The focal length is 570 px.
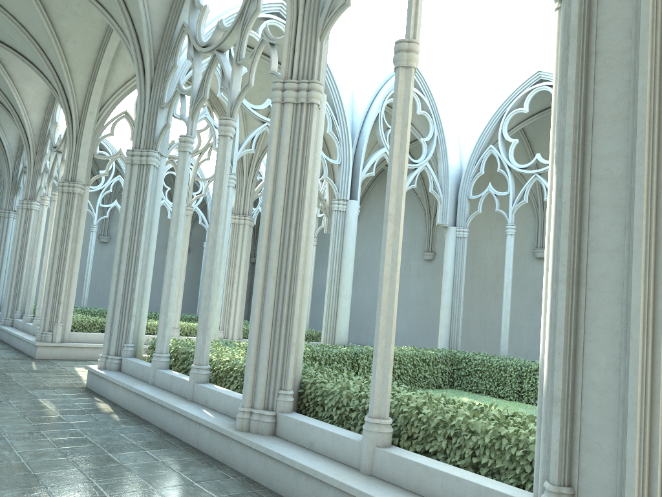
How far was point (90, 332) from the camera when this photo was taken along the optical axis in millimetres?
14213

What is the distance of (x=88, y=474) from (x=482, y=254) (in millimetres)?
16237

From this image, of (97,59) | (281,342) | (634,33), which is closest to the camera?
(634,33)

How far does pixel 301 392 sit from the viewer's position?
6183 millimetres

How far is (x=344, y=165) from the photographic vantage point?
41.5 ft

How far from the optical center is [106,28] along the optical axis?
41.7 feet

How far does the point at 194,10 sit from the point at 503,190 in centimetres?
1288

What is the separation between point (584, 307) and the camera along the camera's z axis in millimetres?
3262

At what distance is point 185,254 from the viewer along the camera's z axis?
1524 centimetres

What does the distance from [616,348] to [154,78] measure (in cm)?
893

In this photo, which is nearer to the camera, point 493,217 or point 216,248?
point 216,248

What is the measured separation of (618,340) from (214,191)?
556 cm

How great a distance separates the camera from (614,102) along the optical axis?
3.29m

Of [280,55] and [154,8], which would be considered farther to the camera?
[280,55]

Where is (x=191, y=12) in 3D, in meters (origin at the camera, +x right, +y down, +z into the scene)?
(-2.25, -3.80, 9.26)

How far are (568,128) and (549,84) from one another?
11.2 metres

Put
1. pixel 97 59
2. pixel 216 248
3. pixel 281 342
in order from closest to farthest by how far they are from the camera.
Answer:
pixel 281 342 < pixel 216 248 < pixel 97 59

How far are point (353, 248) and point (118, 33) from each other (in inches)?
244

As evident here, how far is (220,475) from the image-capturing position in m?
5.44

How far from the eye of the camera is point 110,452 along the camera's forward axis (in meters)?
5.90

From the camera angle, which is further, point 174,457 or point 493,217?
point 493,217

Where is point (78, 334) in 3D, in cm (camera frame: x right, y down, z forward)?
(-595, 202, 1352)

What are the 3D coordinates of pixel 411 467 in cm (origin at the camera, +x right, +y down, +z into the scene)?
(61, 165, 432)
